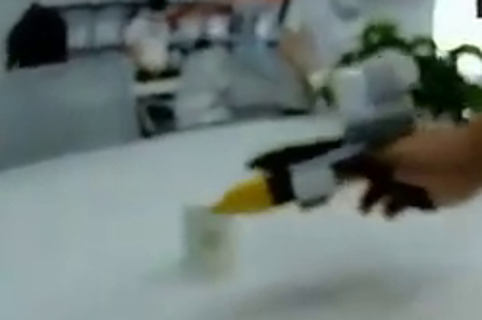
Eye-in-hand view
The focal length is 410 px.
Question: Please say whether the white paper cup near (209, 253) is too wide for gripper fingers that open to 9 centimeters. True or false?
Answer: False.

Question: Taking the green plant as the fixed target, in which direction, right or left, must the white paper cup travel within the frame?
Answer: Right.

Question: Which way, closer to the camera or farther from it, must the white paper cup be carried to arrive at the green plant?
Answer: Farther.

